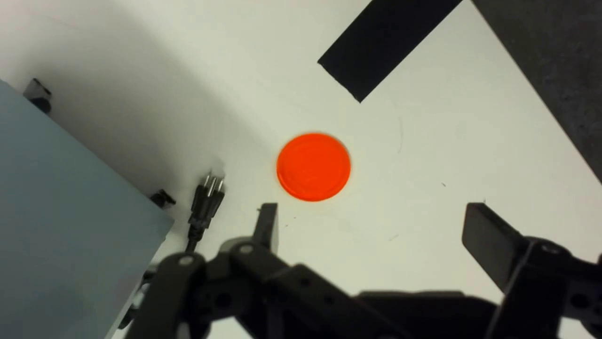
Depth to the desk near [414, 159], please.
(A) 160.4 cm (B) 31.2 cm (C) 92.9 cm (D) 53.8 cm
B
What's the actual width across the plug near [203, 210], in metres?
0.021 m
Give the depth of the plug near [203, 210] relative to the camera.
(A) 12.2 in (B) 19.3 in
A
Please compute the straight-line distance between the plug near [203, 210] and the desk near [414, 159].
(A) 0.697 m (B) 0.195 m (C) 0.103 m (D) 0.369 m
B
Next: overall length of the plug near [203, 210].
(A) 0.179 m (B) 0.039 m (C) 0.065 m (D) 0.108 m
C
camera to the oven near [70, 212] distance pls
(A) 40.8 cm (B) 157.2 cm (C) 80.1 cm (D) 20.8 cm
D
